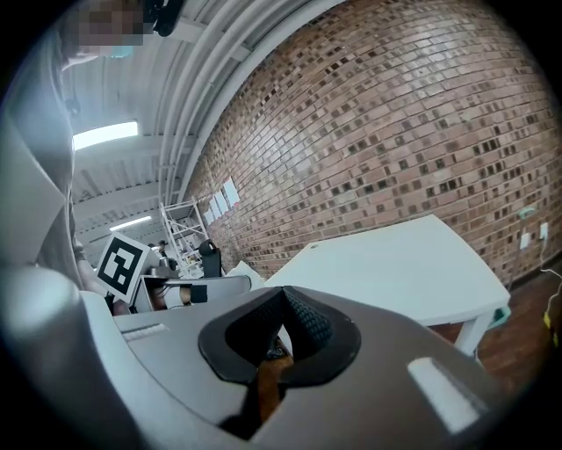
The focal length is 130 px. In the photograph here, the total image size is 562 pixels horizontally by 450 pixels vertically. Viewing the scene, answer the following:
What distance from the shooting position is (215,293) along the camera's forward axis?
135 mm

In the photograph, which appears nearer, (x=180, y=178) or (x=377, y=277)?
(x=377, y=277)

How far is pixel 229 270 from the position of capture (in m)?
2.092

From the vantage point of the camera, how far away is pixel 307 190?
0.875 metres

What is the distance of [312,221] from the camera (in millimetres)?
920

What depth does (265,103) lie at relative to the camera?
2.812 feet

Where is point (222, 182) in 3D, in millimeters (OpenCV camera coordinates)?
(-735, -464, 1495)

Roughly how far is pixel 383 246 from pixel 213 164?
6.183ft

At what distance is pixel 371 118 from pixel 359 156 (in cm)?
22.7

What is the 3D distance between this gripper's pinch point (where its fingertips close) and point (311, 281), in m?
0.440

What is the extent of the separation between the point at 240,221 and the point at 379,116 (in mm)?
1501

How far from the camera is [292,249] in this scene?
110.0cm

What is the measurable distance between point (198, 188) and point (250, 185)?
57.04 inches

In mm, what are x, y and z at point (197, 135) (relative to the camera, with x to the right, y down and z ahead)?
(-1396, -1374, 1713)

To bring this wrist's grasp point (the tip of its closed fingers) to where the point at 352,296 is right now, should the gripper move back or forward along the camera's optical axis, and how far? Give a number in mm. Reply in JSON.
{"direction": "forward", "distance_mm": 213}

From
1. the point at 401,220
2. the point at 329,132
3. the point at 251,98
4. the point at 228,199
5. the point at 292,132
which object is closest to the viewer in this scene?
the point at 401,220

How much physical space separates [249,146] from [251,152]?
6.4 centimetres

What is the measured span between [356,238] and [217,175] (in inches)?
65.07

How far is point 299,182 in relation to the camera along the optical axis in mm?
898

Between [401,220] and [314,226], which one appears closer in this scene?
[401,220]

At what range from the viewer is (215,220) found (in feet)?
6.164

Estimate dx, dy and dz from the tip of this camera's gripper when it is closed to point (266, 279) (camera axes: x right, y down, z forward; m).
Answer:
(-0.191, 0.647, 1.375)

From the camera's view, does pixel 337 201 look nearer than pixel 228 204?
Yes

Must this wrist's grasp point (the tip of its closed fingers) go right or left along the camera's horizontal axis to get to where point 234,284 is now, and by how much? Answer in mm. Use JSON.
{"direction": "left", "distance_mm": 57}

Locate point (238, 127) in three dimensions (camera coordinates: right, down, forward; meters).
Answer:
(-0.438, -0.905, 1.107)

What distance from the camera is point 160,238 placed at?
105.70 inches

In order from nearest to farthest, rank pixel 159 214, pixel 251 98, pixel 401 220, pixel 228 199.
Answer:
pixel 401 220
pixel 251 98
pixel 228 199
pixel 159 214
